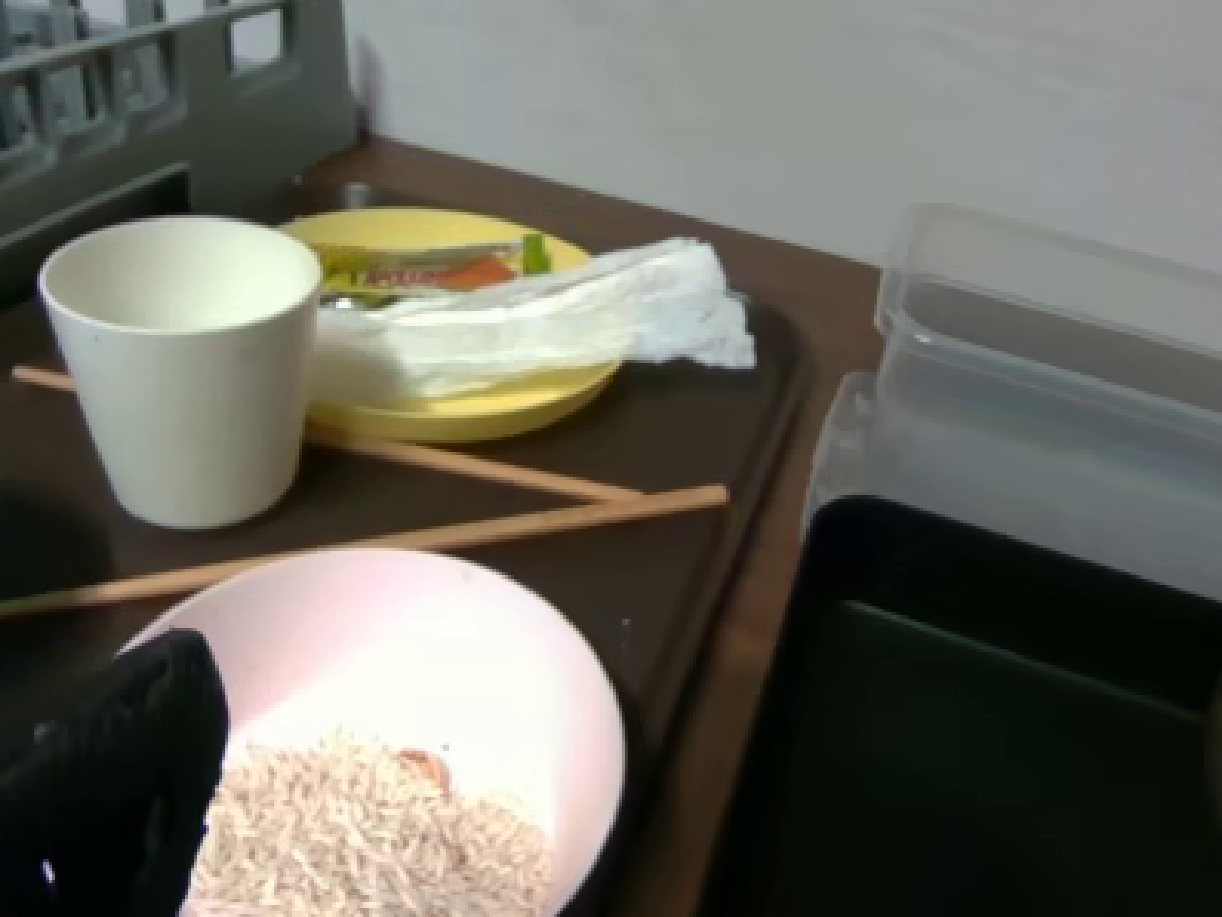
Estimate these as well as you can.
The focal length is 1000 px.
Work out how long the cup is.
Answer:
That's around 101 millimeters.
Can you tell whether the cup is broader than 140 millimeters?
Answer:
nope
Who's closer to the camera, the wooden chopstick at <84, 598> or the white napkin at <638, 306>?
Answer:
It's the wooden chopstick.
